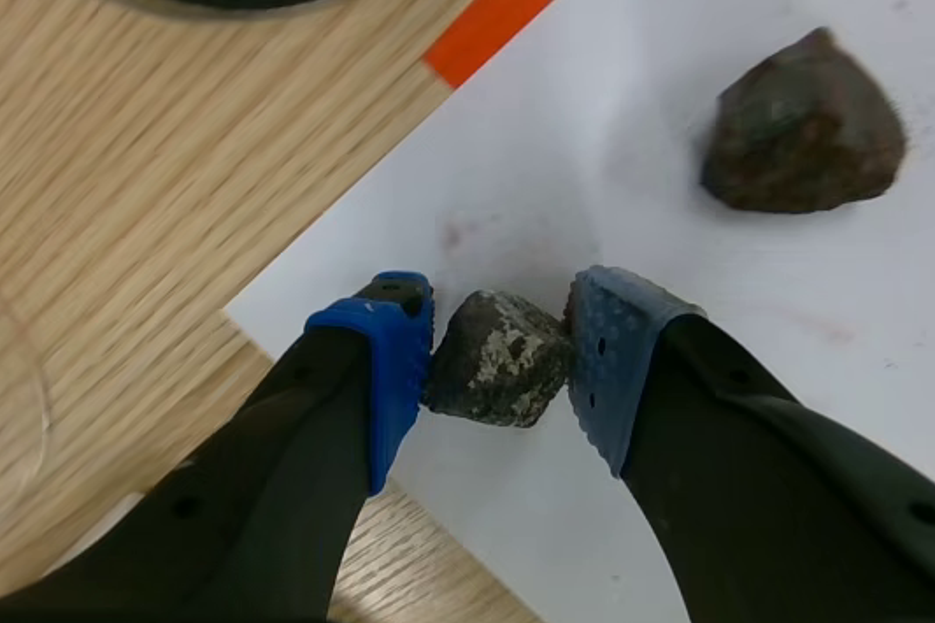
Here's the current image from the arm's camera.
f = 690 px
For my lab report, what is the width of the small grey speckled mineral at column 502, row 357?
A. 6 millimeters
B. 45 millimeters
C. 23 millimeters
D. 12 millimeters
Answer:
C. 23 millimeters
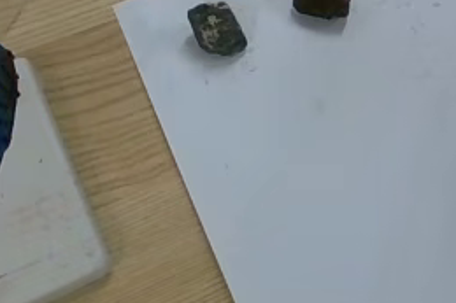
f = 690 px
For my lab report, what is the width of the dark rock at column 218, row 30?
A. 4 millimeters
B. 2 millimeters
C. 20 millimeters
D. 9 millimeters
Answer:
C. 20 millimeters
